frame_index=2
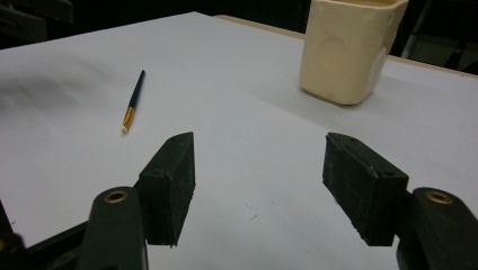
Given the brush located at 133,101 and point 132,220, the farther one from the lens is the brush located at 133,101.
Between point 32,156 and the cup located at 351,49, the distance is 12.7 in.
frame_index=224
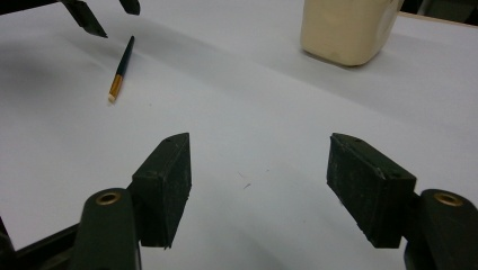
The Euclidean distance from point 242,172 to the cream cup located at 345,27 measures 7.1 in.
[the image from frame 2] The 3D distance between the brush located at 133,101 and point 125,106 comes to 0.5 in.
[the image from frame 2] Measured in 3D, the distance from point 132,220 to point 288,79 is 12.8 in.
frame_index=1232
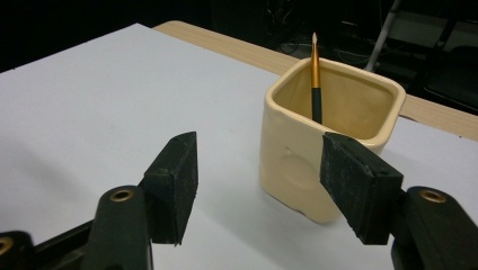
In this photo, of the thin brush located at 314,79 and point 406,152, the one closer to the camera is the thin brush located at 314,79.
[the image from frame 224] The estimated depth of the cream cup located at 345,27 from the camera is 9.4 in.
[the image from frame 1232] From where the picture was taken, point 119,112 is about 12.9 in away.
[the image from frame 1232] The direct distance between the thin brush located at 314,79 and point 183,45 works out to 13.6 in.
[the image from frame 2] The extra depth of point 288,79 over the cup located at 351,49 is 4.0 in.
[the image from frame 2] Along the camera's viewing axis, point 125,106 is 11.5 in out.
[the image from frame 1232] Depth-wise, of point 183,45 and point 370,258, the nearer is point 370,258.
